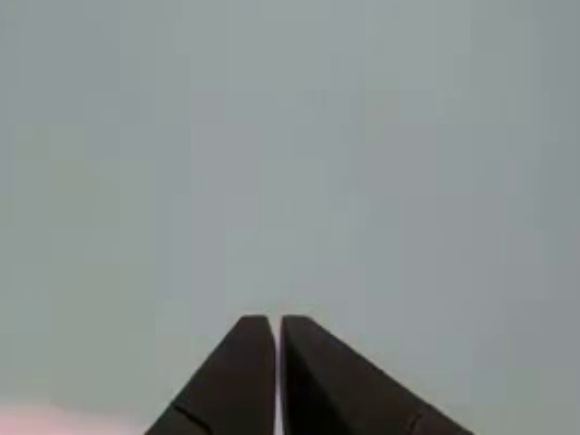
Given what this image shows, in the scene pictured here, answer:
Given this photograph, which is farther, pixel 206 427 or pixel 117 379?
pixel 117 379

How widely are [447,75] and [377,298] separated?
95 mm

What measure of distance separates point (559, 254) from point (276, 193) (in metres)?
0.109

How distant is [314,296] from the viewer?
279mm

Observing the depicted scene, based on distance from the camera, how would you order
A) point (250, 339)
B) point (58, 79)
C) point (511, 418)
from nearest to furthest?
point (250, 339) < point (511, 418) < point (58, 79)

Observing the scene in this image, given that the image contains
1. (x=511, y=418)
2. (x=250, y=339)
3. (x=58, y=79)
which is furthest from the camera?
(x=58, y=79)

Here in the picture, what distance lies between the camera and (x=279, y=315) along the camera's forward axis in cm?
27.9

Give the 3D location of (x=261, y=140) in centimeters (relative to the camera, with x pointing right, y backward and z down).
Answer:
(-1.3, -29.9, -3.2)

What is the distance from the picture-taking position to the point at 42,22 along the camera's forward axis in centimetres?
32.8

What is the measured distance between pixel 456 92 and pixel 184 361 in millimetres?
152

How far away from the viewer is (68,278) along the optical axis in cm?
29.4

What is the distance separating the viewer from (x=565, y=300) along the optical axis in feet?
0.877

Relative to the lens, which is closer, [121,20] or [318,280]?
[318,280]

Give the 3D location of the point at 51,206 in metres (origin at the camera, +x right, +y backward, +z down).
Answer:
(-0.105, -0.304, -0.005)

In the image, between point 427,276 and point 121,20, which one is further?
point 121,20

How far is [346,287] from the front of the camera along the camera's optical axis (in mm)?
279

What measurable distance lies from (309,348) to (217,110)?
22.3cm

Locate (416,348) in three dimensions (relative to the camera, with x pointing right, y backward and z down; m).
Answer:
(0.046, -0.269, 0.049)

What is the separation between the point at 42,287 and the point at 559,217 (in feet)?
0.682

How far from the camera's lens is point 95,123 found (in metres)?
0.311

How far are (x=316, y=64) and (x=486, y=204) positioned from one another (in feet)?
0.298

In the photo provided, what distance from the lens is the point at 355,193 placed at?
0.288m

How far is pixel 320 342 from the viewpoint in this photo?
0.096 m
